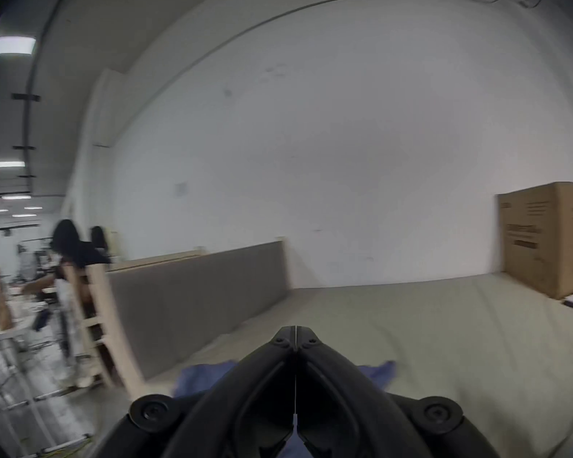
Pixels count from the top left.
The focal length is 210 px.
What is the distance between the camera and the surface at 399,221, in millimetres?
1155
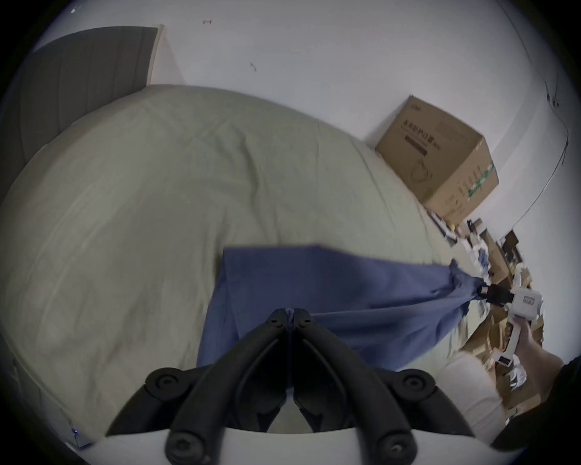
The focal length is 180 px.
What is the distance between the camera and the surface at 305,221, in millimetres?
262
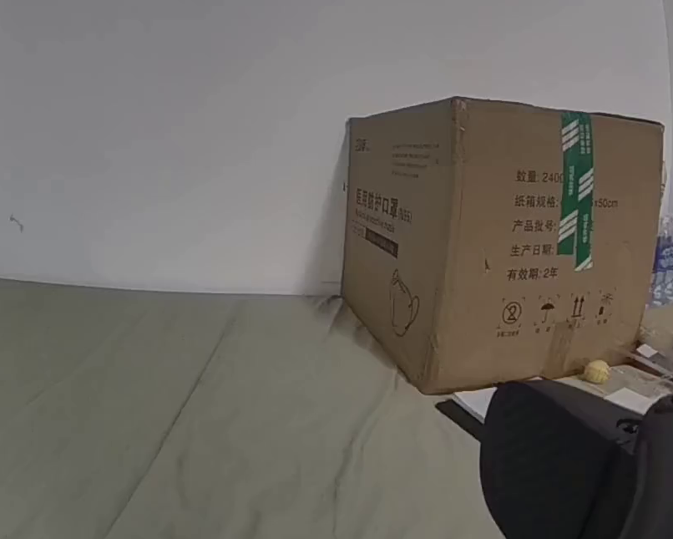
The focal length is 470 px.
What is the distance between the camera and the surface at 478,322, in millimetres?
816
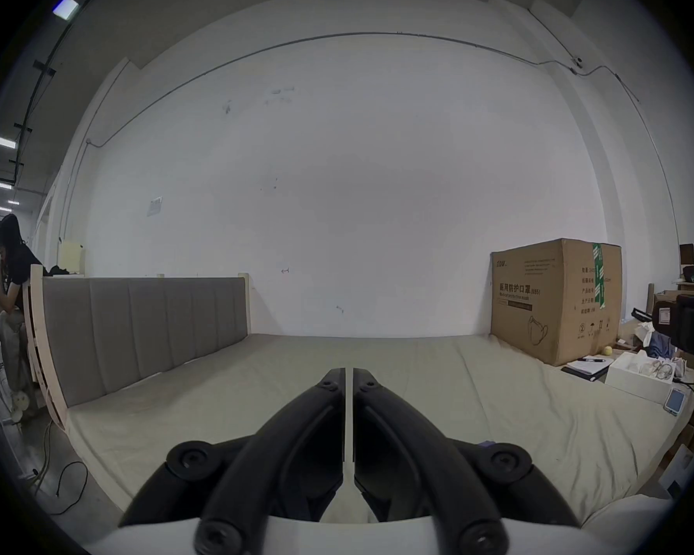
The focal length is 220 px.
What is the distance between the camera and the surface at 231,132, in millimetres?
1365
